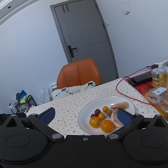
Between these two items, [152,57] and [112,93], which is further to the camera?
[152,57]

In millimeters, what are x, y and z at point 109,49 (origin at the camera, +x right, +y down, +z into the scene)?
(503, -665, 1745)

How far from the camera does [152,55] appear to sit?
2.452 feet

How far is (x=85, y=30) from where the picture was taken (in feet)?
5.20

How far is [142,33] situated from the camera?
30.25 inches

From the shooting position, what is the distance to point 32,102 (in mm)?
1843

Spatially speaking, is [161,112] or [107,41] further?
[107,41]

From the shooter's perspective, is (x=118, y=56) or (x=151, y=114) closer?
(x=151, y=114)

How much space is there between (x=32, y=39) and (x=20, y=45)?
0.898ft

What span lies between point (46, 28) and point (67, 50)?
24.36 inches

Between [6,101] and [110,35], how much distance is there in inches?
109.27

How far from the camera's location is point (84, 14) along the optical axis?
1473 millimetres

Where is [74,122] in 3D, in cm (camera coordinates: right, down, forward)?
(-3.8, 15.9, 37.5)

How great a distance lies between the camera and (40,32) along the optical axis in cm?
149.4

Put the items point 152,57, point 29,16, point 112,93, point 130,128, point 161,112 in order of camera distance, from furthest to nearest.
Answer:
point 29,16 → point 152,57 → point 112,93 → point 161,112 → point 130,128

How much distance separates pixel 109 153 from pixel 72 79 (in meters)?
0.94

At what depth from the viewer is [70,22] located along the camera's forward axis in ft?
4.91

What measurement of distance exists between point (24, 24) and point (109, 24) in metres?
1.64

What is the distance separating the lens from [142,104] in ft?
1.09

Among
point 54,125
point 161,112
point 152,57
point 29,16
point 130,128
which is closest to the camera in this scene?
point 130,128

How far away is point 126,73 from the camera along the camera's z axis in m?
1.49

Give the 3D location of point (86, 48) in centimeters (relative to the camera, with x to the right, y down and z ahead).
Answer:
(4.5, -66.2, 169.0)

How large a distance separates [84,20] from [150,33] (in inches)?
49.88
